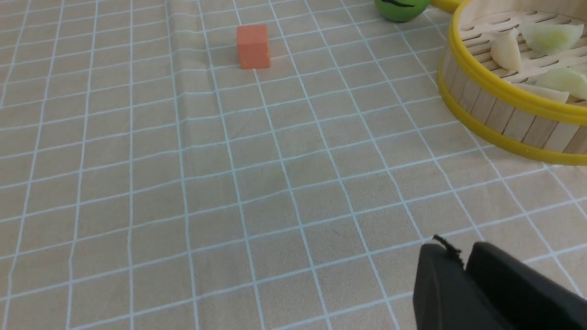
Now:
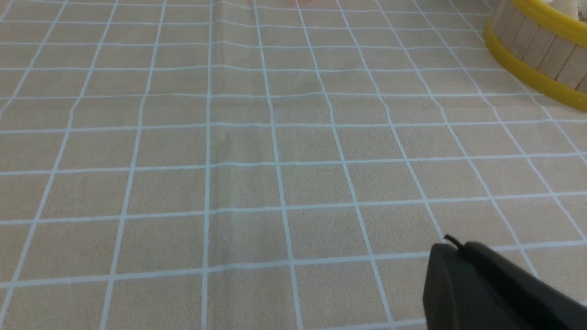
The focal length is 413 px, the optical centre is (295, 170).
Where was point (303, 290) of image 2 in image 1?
out of view
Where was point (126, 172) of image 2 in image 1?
[127, 320]
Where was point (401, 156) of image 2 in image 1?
[363, 250]
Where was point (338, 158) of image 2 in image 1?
[308, 264]
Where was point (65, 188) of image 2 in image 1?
out of view
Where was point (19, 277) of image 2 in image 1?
out of view
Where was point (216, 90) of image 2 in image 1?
[192, 208]
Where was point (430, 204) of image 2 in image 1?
[390, 302]
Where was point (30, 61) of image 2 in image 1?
[23, 206]
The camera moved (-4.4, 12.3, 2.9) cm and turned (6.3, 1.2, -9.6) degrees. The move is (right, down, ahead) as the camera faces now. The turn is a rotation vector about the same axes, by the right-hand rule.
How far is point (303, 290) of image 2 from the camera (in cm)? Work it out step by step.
Match in image 1: out of view, so can't triangulate
Depth by eye ≈ 22.5 cm
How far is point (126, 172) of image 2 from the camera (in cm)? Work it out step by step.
Match in image 1: (127, 320)
Lens distortion: small
Corrected for the turn = (127, 320) rotated by (-6.3, -1.2, 9.6) degrees = (81, 342)
Disparity in y = 342 - 172 = 170 px
Pixels from centre = 342 - 170 = 172 px
Depth = (focal length * move down - pixels from centre * move ahead) / disparity = (413 * 12.3 - 172 * 2.9) / 170 = (5079.9 - 498.8) / 170 = 4581.1 / 170 = 26.9 cm
